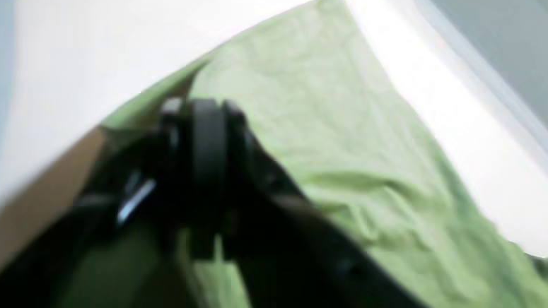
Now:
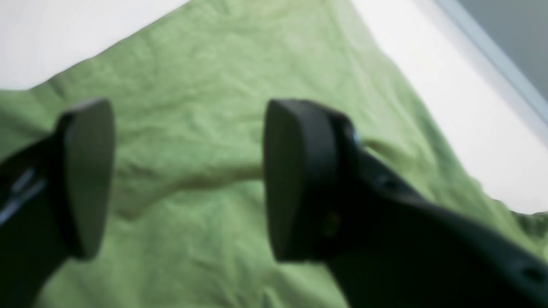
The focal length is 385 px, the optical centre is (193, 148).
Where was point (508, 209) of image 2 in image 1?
[524, 252]
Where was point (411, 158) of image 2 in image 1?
[428, 198]
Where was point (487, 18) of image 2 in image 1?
[500, 63]
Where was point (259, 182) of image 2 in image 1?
hidden
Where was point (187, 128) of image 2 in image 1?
hidden
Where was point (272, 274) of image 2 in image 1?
hidden
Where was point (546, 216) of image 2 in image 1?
out of view
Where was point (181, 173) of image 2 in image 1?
hidden
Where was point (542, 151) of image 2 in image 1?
out of view
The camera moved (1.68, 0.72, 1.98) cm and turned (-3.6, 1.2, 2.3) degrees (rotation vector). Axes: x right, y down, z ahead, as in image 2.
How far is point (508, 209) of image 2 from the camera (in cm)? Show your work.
Match in image 1: (524, 252)
Lens distortion: small
Corrected for the turn = (524, 252) rotated by (3.6, -1.2, -2.3) degrees = (509, 212)
Disparity in y = 212 - 209 = 3 px, too small to triangulate
Depth ~ 42.3 cm
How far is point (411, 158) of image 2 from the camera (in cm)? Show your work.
Match in image 1: (428, 198)
Lens distortion: small
Corrected for the turn = (428, 198) rotated by (3.6, -1.2, -2.3) degrees = (417, 164)
Disparity in x = 417 - 411 = 6 px, too small to triangulate
Depth ~ 36.4 cm
